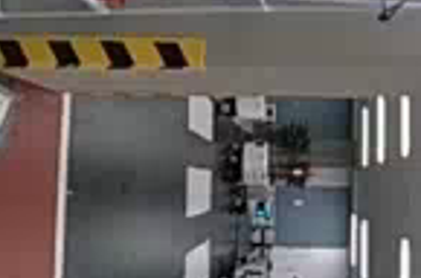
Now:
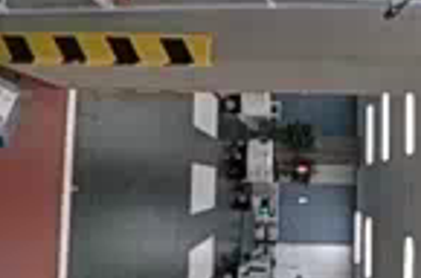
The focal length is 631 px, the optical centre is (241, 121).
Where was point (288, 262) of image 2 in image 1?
[285, 264]
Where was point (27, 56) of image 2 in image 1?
[21, 60]
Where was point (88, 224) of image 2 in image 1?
[86, 225]
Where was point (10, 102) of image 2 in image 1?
[4, 107]
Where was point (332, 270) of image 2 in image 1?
[328, 273]
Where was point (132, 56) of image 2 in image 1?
[126, 60]
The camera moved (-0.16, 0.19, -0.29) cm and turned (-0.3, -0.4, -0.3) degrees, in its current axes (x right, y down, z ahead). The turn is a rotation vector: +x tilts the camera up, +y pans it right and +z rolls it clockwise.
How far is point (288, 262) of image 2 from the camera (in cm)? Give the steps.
Same point in image 1: (285, 264)
Lens distortion: small
With the camera's turn undone = (285, 264) rotated by (0.3, 0.4, 0.3) degrees = (289, 261)
Parallax in x = 289 - 288 = 1 px, too small to triangulate
Depth by eye ≈ 1145.4 cm
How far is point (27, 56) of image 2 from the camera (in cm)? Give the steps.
Same point in image 1: (21, 60)
Lens distortion: small
With the camera's turn undone = (21, 60) rotated by (0.3, 0.4, 0.3) degrees = (26, 56)
Parallax in x = 26 - 27 = -1 px, too small to triangulate
Depth by eye ≈ 221.9 cm
